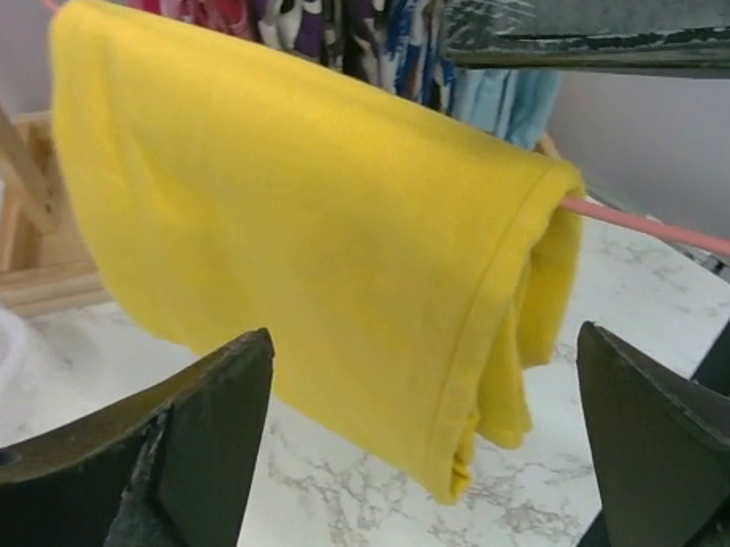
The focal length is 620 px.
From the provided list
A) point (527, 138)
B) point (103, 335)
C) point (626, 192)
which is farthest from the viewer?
point (626, 192)

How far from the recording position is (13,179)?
610mm

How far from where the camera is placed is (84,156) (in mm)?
286

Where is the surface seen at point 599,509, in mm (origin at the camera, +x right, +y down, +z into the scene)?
(195, 197, 501)

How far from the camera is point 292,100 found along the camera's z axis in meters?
0.227

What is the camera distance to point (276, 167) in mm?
232

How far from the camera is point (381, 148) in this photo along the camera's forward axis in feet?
0.694

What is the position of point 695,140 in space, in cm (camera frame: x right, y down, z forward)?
(35.6, -14.4, 63.4)

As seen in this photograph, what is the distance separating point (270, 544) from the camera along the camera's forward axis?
49.5cm

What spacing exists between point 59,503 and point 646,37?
12.9 centimetres

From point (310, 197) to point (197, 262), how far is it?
0.275 ft

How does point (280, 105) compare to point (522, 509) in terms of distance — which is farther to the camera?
point (522, 509)

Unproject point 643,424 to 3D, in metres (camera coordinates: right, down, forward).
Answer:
(0.047, 0.026, 0.101)

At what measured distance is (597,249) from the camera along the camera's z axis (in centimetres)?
65.9

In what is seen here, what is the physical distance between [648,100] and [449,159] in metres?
0.547

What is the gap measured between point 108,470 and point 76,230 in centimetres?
65.6

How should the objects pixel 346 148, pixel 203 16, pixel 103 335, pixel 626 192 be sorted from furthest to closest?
1. pixel 626 192
2. pixel 103 335
3. pixel 203 16
4. pixel 346 148

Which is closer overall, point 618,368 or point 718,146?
point 618,368

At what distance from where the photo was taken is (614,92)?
2.201 feet

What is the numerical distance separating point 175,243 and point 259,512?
0.992 ft

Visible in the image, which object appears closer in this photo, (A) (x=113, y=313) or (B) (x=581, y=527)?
(B) (x=581, y=527)

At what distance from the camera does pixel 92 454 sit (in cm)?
8.2

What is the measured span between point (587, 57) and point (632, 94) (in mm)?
593
